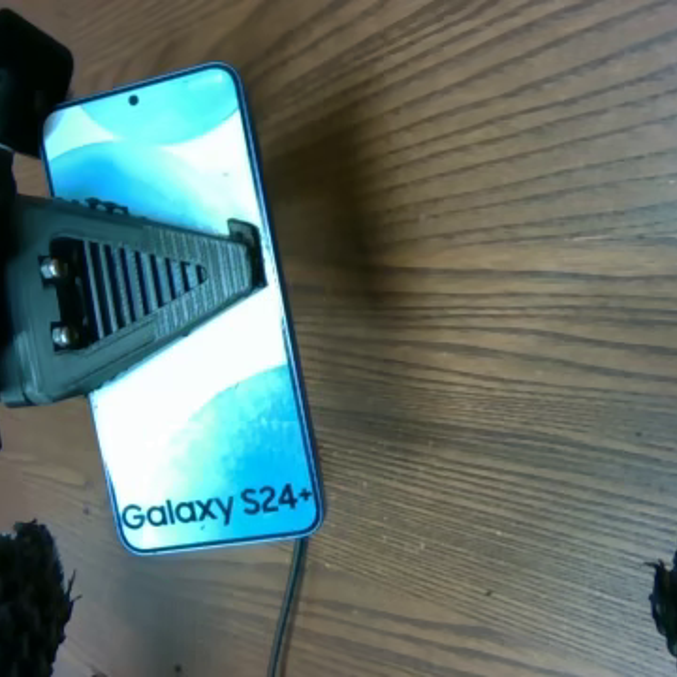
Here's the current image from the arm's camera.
<question>How far is the phone laterally from where the fingertips are? No need to be exact. Spell it out.</question>
<answer>Left by eight centimetres.</answer>
<question>To aim the TCP right at the phone, is that up or down in the image?</question>
<answer>Up.</answer>
<question>What is the forward (approach-axis) distance from the jaw tips to the phone? No need to be exact. Spell it out.</question>
<answer>Fourteen centimetres.</answer>
